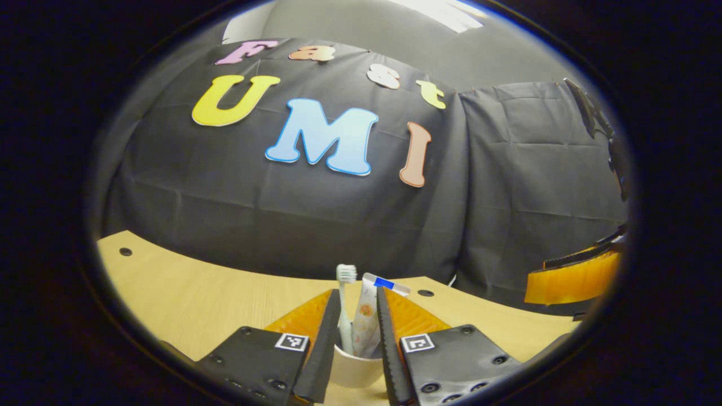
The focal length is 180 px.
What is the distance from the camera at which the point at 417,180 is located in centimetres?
84.0

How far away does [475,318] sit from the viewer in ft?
1.128

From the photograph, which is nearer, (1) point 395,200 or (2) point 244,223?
(2) point 244,223

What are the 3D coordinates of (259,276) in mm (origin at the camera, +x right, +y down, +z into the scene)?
(-282, 210, 409)

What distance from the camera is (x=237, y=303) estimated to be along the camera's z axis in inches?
9.91

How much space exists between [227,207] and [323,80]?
77.3 cm

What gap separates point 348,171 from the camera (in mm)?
710

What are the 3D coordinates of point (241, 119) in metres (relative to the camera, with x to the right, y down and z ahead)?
(-0.490, -0.415, 0.527)

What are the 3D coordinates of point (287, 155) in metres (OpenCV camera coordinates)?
(-0.278, -0.233, 0.615)

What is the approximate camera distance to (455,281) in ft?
2.927

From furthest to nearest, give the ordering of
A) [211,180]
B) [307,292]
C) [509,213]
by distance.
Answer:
[509,213], [211,180], [307,292]

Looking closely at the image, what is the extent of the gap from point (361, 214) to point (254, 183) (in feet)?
1.452

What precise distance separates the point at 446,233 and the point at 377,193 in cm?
49.5

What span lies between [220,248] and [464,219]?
4.133 ft

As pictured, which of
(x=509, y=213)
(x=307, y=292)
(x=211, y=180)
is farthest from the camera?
(x=509, y=213)

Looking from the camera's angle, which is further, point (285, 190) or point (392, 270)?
point (392, 270)

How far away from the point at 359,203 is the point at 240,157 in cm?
51.8

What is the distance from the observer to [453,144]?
3.159ft

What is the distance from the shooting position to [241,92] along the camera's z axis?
1.644ft

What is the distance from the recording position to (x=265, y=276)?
0.423 meters

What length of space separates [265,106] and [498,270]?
4.621 feet

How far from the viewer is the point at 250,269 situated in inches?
21.99
